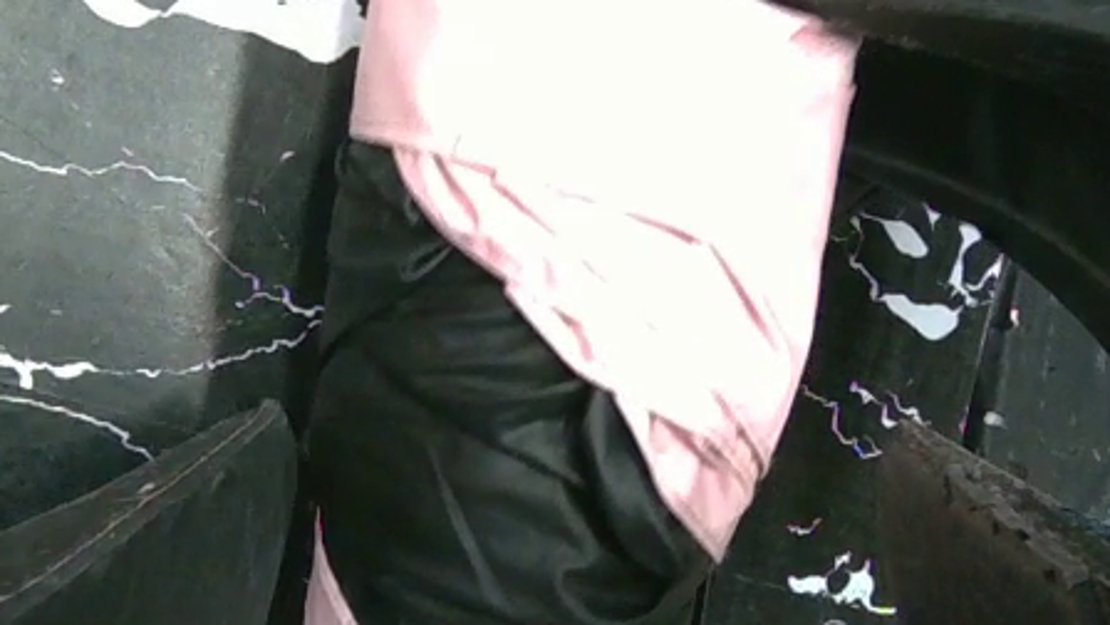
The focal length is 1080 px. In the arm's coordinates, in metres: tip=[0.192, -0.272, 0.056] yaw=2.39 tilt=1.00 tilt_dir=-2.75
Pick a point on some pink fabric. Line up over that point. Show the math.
Pink fabric: at (600, 102)
Going straight down, the gripper lands at: (575, 440)
Gap right in the picture: about -0.008 m, after correcting for the viewing angle (in raw pixels, the point is right of the landing spot)
Gap up in the picture: about 0.043 m
Picture right, in the arm's axes = (cos(yaw), sin(yaw)) = (cos(2.39), sin(2.39)) = (-0.731, 0.683)
Picture up, in the arm's axes = (-sin(yaw), cos(yaw)) = (-0.683, -0.731)
Move = gap right * picture right + gap up * picture up = -0.008 * (-0.731, 0.683) + 0.043 * (-0.683, -0.731) = (-0.024, -0.037) m
Target = tip + move = (0.192, -0.272) + (-0.024, -0.037) = (0.168, -0.309) m
Length of the move = sqrt((-0.024)^2 + (-0.037)^2) = 0.044 m
Lined up to begin with (within 0.02 m)? 0.044 >= 0.02, so no
